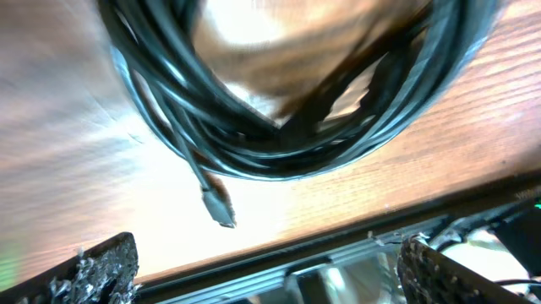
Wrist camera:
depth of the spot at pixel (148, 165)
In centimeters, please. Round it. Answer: about 13cm
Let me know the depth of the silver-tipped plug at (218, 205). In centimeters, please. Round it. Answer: about 17cm
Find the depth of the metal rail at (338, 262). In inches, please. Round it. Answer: about 10in
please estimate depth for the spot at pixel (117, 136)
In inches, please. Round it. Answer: about 4in
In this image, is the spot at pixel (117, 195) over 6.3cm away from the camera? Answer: yes
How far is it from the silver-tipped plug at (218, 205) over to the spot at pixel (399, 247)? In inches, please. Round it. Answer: about 8in
